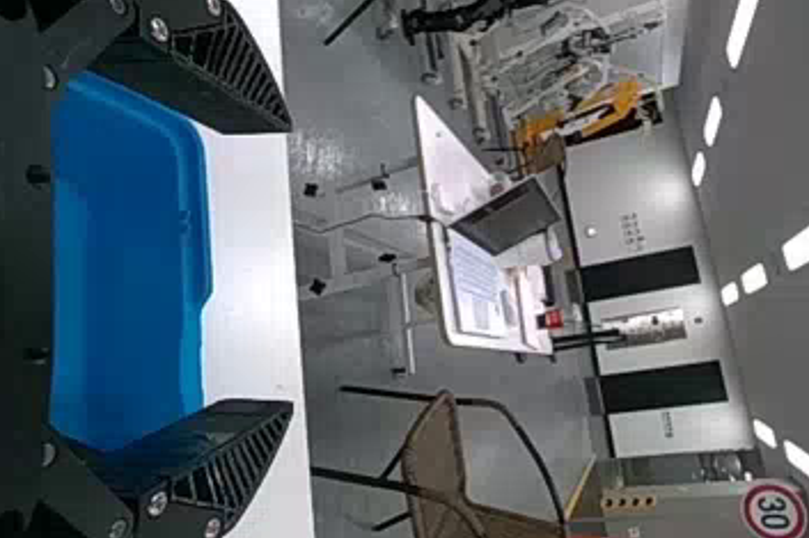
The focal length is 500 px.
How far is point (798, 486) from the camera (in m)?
6.408
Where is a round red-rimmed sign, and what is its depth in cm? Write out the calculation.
Position in the image: (775, 511)
Endpoints: (743, 509), (807, 509)
Size in the image = 807 - 743 = 64 px
Actual size ~ 46.4 cm
Distance = focal length * actual size / size in the image = 500 * 46.4 / 64 = 362.5 cm
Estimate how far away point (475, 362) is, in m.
3.553
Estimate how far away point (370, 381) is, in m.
2.062
